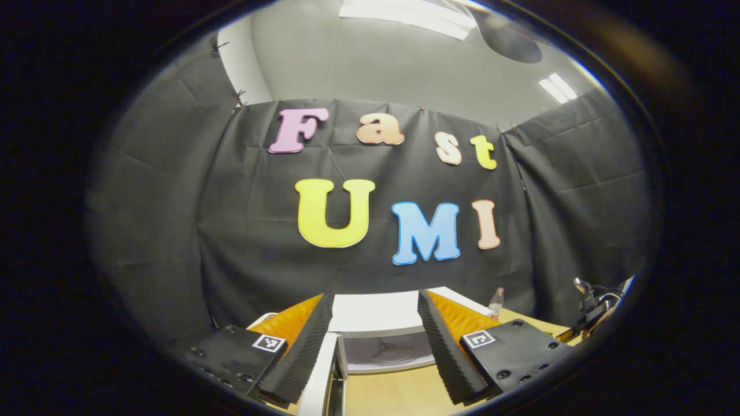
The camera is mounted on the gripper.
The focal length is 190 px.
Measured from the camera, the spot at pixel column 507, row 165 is 105.0 cm away.
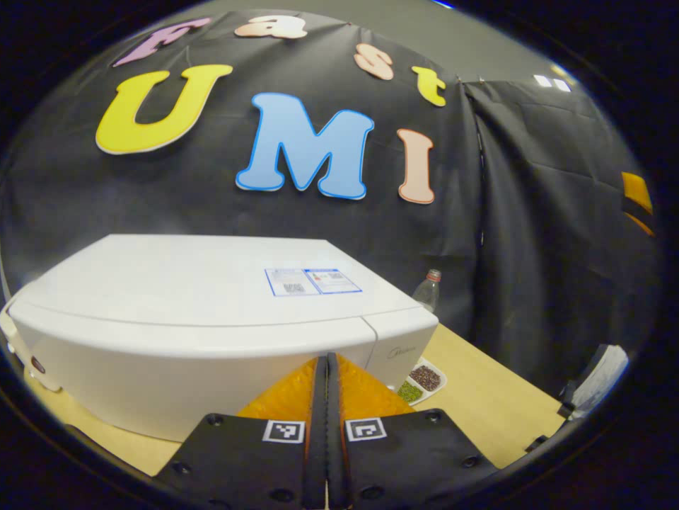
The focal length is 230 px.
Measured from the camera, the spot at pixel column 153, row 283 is 16.4 cm away.
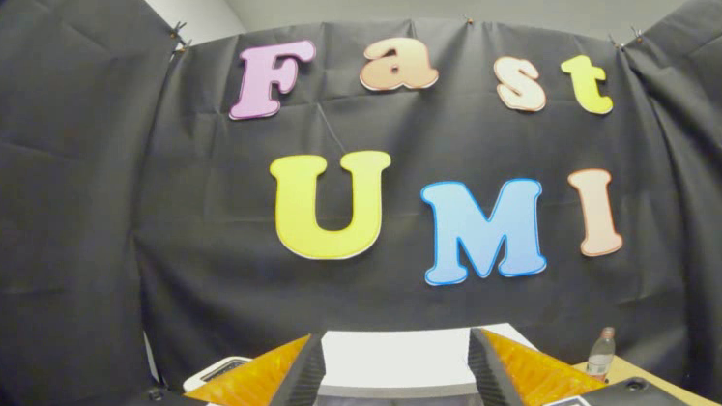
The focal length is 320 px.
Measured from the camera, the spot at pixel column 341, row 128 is 94.6 cm away.
